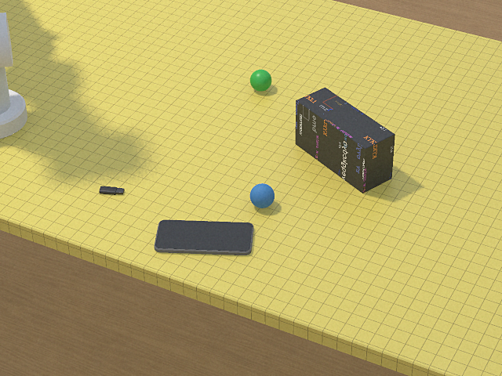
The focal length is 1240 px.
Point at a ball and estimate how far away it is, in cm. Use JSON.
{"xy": [260, 80], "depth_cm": 223.3}
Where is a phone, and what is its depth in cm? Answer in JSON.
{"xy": [204, 237], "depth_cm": 192.8}
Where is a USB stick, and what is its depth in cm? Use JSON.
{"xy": [111, 190], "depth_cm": 202.5}
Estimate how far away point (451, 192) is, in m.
2.023
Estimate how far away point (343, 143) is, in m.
2.009
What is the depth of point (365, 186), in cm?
201.5
